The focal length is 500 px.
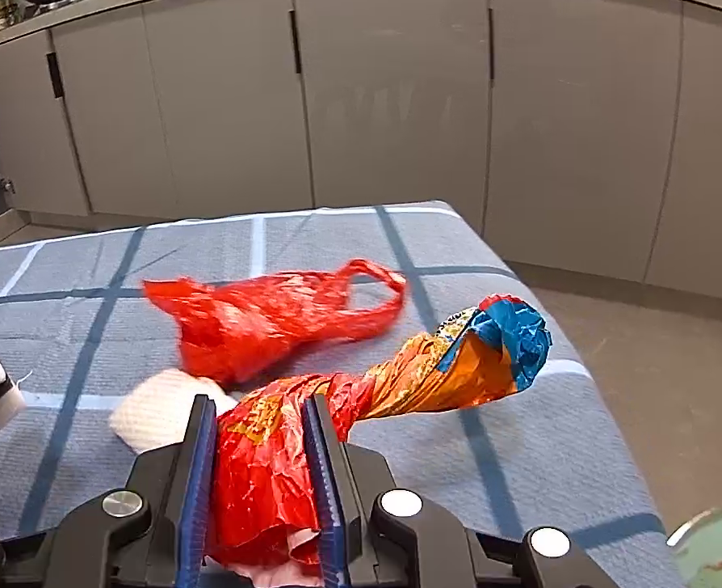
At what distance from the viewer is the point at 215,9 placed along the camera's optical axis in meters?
1.009

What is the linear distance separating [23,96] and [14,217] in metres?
0.544

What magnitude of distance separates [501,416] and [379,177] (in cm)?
97.4

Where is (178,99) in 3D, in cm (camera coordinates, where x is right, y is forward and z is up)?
(-45.9, 117.2, 51.5)

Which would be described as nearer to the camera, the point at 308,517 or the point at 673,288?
the point at 308,517

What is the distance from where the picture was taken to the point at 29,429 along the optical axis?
0.218m

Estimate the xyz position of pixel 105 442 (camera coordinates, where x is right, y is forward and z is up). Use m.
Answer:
(-0.125, 0.219, -0.076)

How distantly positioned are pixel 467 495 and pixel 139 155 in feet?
4.549

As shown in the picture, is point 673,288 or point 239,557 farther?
point 673,288

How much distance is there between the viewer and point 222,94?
44.68 inches

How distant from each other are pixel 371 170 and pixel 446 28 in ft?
1.242

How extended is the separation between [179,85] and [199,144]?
0.170 meters

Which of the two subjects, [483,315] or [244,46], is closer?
[483,315]

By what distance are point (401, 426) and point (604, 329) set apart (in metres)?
1.008

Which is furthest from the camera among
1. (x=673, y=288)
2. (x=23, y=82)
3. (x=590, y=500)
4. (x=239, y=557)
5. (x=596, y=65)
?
(x=23, y=82)

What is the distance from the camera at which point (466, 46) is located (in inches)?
36.50

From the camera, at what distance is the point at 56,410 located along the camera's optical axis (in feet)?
0.760

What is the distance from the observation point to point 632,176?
37.99 inches

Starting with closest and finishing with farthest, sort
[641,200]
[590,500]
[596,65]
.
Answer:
[590,500], [596,65], [641,200]

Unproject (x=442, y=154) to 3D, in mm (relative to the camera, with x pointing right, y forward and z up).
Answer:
(189, 1078, 307)

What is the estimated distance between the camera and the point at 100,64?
1.161 metres

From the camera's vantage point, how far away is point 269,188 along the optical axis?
1.253 meters

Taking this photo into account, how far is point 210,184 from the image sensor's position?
50.86 inches
